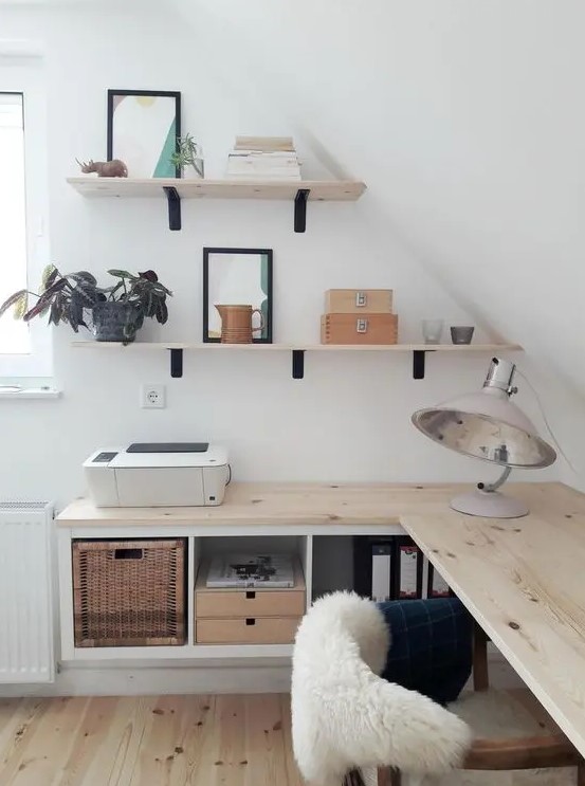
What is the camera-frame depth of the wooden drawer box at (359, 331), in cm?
233.6
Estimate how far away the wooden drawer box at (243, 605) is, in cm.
216.2
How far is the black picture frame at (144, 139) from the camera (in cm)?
240.8
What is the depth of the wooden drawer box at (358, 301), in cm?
233.8
